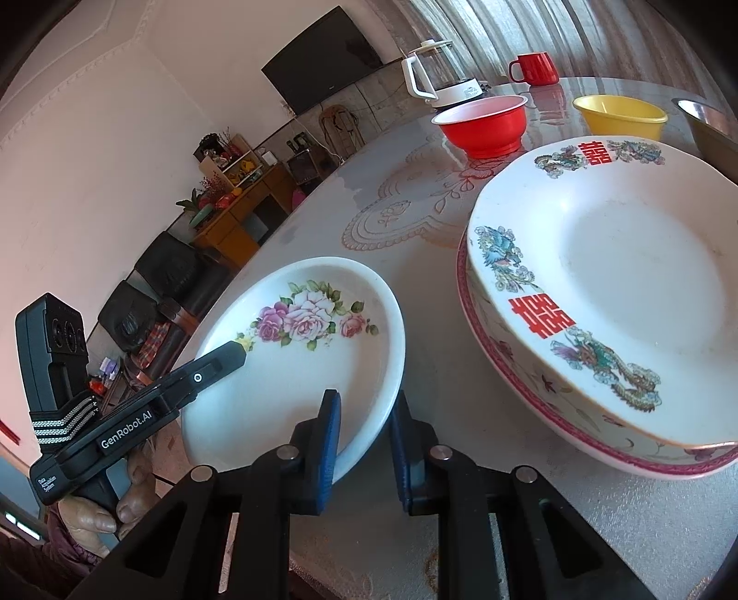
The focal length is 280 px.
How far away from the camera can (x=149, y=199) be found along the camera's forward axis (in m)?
2.086

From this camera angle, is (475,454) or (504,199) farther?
(504,199)

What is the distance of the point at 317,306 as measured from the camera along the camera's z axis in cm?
18.0

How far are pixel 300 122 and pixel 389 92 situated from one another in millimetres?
921

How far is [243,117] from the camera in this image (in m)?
2.201

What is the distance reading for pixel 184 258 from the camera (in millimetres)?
2284

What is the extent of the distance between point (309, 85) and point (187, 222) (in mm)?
1777

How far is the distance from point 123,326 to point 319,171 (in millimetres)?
2350

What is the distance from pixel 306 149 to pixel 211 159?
43.01 inches

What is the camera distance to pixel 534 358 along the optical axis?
0.069m

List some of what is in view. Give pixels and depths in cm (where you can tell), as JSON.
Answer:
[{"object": "red bowl", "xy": [485, 123], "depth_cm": 19.8}, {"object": "pink-rimmed plate", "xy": [553, 415], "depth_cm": 6.4}, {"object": "steel bowl", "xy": [705, 124]}, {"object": "yellow bowl", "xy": [620, 115]}, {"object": "white dragon-pattern plate", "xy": [608, 276]}]

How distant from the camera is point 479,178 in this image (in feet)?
0.734

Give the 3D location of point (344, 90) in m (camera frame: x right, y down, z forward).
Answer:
(-0.138, -1.796, 1.648)

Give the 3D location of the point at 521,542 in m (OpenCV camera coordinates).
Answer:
(0.038, 0.053, 0.045)

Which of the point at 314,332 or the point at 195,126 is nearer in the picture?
the point at 314,332

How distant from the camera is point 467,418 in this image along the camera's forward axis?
0.109m

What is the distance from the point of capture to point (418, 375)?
13.6cm
